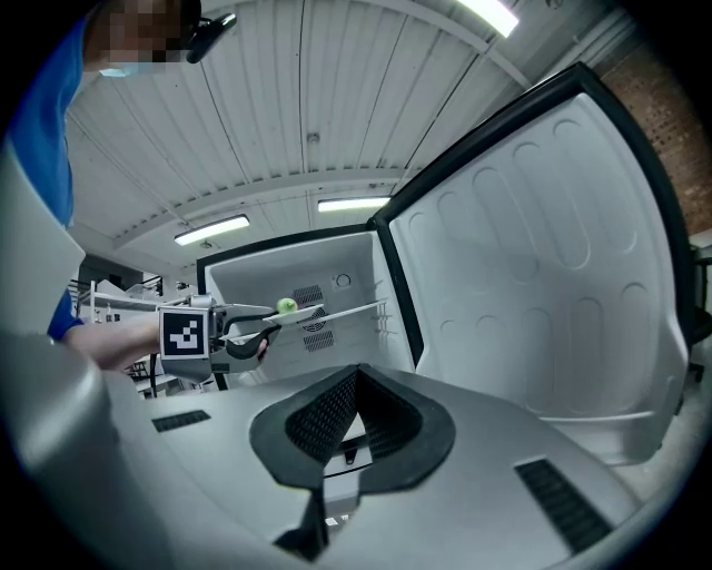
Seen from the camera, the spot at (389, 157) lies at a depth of 200 centimeters.
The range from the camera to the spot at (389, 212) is 29 centimeters.
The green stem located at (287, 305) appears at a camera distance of 25 centimeters.
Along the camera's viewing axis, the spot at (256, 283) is 45 centimeters out.
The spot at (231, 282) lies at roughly 34 centimeters from the camera.
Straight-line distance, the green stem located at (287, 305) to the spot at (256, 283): 28 centimeters.
